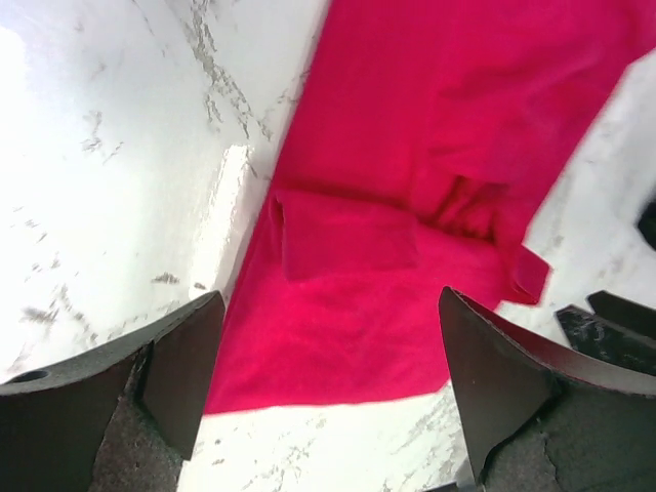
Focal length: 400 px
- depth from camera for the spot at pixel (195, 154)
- Somewhere near 20.2 cm.
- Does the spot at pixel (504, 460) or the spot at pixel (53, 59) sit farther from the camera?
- Probably the spot at pixel (53, 59).
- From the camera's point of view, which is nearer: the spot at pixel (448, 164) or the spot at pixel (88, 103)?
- The spot at pixel (88, 103), it seems.
